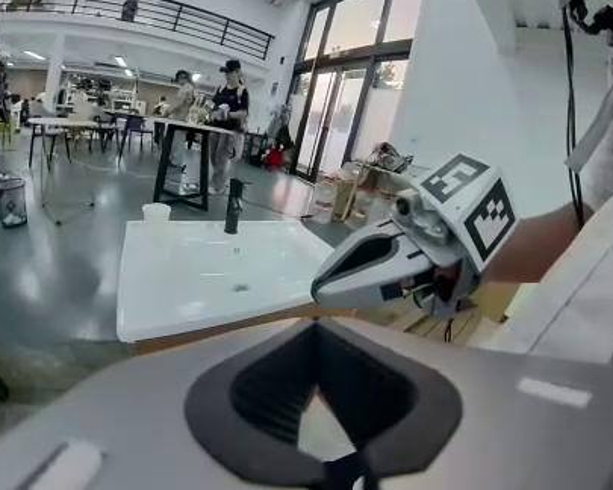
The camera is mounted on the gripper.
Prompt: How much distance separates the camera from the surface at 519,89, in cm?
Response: 130.5 cm

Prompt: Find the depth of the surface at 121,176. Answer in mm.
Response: 2179 mm

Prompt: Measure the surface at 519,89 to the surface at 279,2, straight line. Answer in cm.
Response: 576.7 cm

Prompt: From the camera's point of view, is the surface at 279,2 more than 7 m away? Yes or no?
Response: no

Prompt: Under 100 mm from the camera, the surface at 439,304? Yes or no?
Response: no

